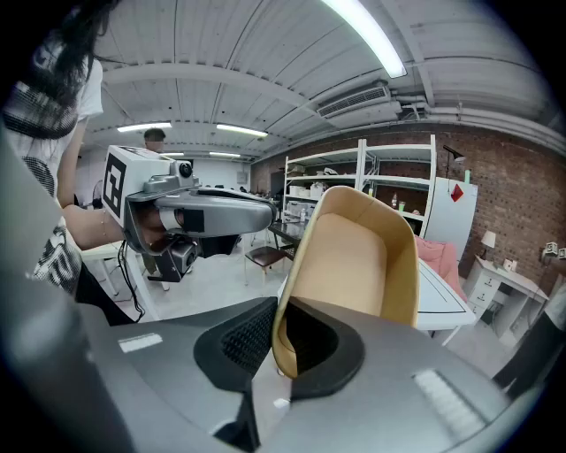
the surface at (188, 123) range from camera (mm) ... 2480
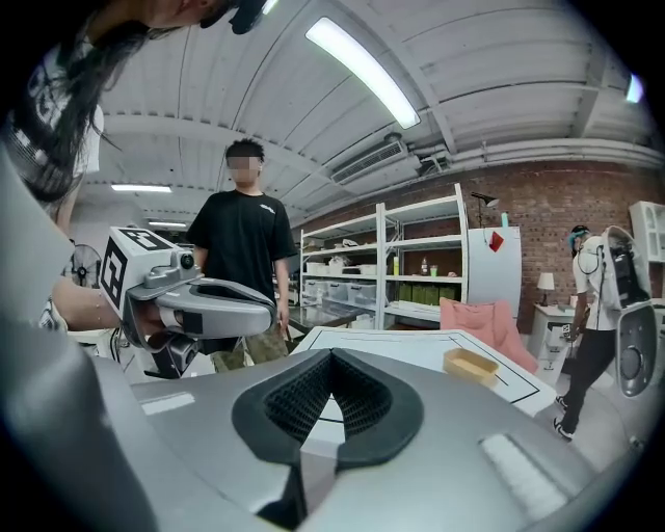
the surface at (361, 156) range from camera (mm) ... 2103
